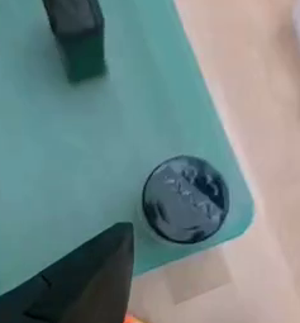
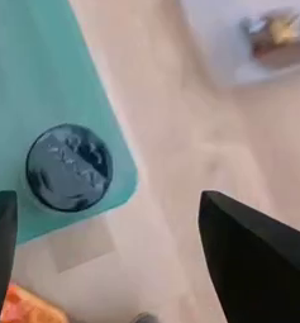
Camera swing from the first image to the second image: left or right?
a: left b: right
b
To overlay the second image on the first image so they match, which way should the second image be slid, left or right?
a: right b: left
a
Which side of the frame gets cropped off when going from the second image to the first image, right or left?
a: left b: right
b
